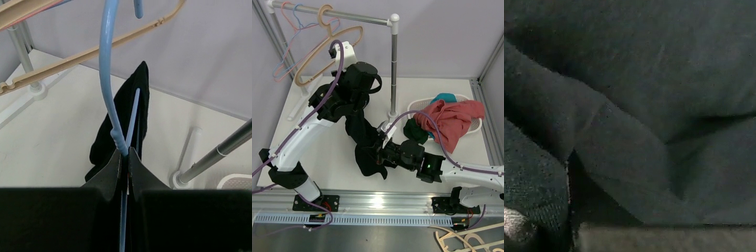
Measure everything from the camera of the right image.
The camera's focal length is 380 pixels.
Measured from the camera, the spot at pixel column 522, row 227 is 75 mm away.
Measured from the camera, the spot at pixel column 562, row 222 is 81 mm away.
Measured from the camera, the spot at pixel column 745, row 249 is 36 mm away.
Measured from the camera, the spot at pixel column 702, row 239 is 36 mm away.
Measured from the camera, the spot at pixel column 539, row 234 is 71 mm away.
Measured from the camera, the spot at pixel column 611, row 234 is 35 mm away.
